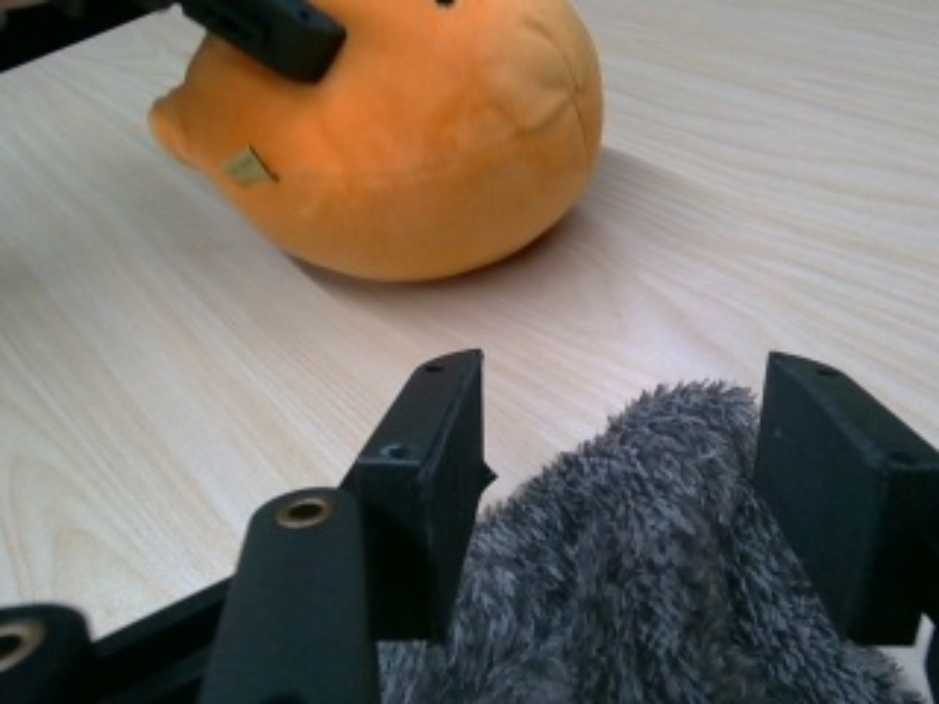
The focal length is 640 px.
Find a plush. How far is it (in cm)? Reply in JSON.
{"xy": [424, 162], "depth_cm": 18.7}
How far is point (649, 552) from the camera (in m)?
0.116
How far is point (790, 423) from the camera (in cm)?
9.4
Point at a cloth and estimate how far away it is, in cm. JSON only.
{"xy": [629, 585], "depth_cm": 11.4}
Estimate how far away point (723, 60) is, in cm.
34.1
